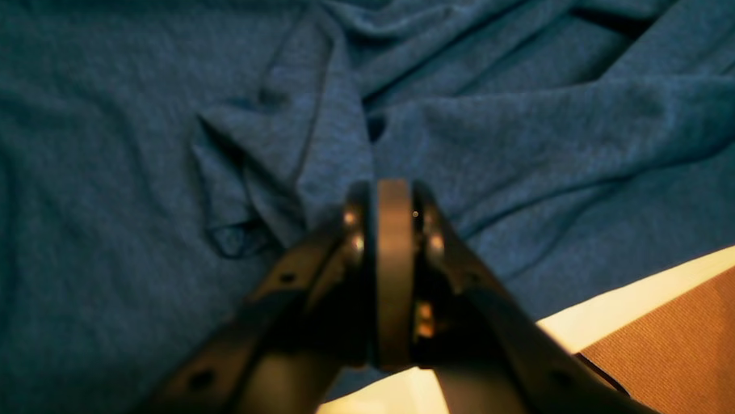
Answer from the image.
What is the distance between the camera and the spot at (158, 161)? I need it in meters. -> 0.179
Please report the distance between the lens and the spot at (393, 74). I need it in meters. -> 0.183
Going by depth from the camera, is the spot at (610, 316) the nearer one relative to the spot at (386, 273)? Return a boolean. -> False
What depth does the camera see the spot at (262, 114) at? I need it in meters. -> 0.178
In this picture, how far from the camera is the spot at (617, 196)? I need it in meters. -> 0.183
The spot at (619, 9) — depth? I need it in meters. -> 0.193
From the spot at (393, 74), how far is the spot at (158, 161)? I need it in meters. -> 0.100
